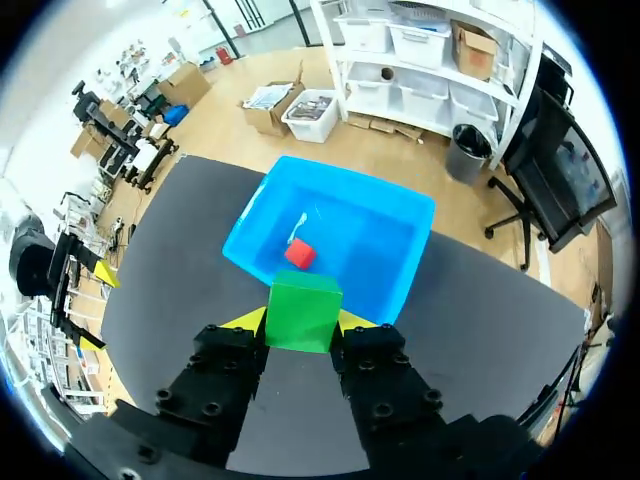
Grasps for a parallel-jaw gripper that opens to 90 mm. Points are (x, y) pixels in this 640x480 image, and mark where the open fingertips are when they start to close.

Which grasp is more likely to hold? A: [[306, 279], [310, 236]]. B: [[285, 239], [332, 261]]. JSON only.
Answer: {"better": "B", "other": "blocked"}

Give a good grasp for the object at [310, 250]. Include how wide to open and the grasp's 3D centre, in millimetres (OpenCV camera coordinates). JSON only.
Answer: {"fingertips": [[282, 246], [328, 263]], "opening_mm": 73, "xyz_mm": [-5, 30, 296]}

